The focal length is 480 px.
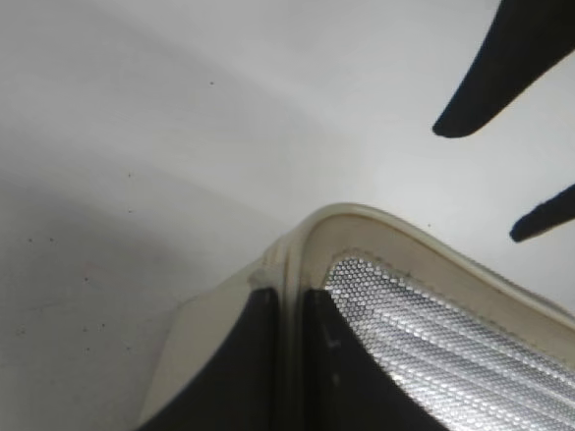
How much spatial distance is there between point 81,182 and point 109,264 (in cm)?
4.4

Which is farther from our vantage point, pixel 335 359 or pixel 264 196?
pixel 264 196

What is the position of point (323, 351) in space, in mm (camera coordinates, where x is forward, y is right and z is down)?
(89, 7, 25)

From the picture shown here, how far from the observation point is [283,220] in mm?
274

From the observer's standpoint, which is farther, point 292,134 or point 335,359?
point 292,134

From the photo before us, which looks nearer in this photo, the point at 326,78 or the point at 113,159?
the point at 113,159

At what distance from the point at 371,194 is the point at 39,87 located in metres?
0.19

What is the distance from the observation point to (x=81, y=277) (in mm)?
230

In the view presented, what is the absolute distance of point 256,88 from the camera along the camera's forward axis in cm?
29.1

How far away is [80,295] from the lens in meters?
0.23

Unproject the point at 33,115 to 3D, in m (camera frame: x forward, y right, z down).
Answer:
(0.242, -0.128, -0.051)

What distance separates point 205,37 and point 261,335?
23.7 centimetres

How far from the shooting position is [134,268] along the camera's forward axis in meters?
0.24

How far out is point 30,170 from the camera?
234 mm

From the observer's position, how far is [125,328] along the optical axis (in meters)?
0.23

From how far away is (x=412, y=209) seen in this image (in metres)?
0.30

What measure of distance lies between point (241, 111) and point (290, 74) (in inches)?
1.75

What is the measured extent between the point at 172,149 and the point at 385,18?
0.614 feet

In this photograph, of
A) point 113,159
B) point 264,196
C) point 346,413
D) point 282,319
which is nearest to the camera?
point 346,413

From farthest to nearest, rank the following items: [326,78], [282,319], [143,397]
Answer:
1. [326,78]
2. [143,397]
3. [282,319]

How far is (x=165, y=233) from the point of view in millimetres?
249

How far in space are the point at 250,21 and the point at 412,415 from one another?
280 mm

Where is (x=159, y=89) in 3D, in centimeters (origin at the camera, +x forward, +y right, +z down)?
(26.9, -7.2, -7.1)
